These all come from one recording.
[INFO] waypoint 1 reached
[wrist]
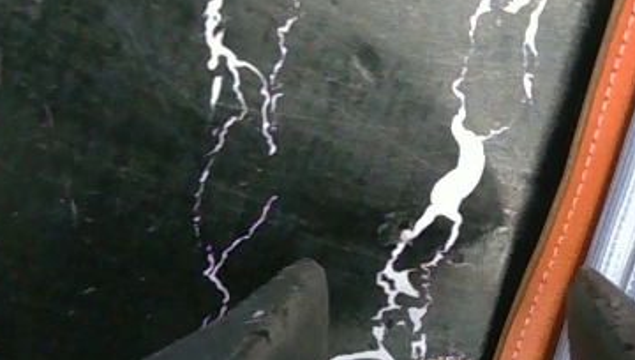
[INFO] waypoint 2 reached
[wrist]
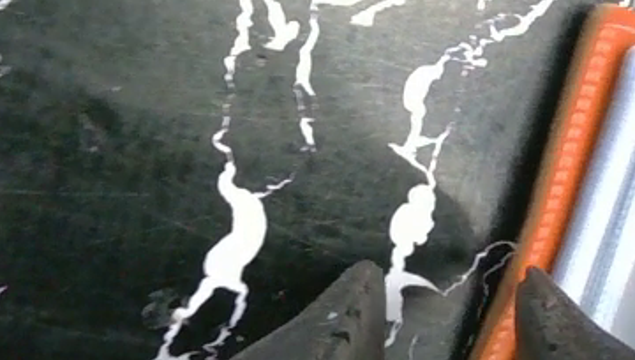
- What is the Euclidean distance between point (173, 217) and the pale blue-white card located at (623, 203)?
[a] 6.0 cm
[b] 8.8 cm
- b
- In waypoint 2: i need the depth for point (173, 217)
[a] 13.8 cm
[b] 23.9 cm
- a
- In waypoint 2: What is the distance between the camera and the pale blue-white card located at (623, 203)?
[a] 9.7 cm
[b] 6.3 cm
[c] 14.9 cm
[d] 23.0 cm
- c
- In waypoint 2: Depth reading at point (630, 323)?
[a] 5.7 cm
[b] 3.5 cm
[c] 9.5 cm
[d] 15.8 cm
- d
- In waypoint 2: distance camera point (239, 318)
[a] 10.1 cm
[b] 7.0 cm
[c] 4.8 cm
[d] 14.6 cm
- d
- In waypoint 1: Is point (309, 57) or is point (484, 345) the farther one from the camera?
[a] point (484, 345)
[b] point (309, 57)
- a
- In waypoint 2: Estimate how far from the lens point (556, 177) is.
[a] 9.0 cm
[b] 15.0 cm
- b
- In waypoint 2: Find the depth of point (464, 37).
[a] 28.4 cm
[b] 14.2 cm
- b
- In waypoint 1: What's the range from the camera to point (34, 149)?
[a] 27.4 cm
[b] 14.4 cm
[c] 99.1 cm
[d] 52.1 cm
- b
